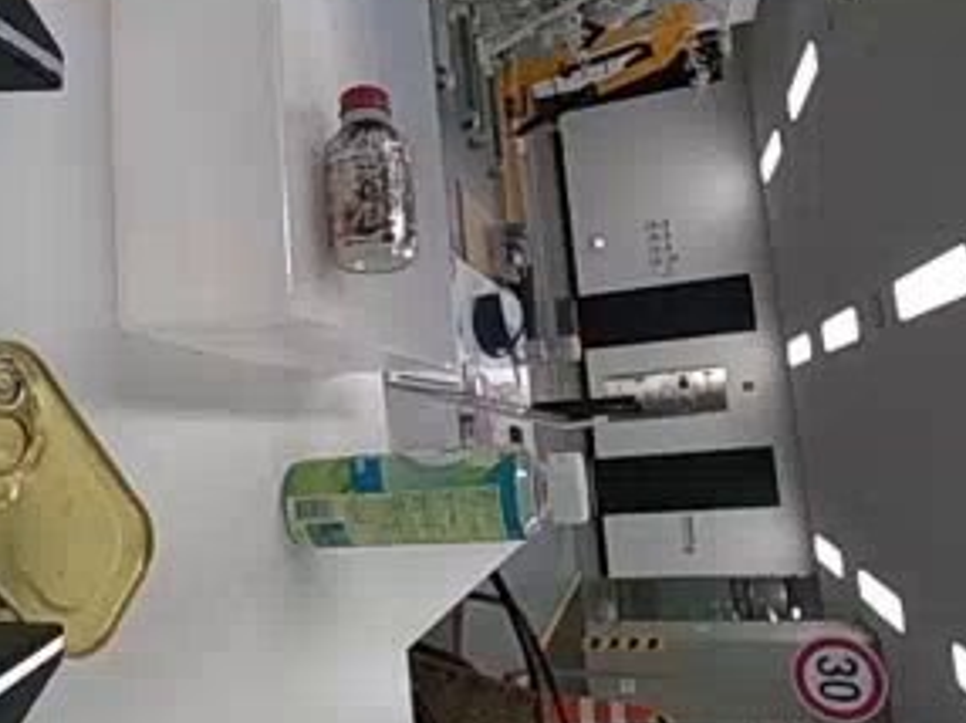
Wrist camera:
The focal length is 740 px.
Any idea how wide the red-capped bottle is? Approximately 6.3 centimetres
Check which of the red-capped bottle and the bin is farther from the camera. The red-capped bottle
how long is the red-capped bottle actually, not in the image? Approximately 13.7 centimetres
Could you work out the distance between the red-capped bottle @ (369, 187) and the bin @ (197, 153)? Approximately 19.1 centimetres
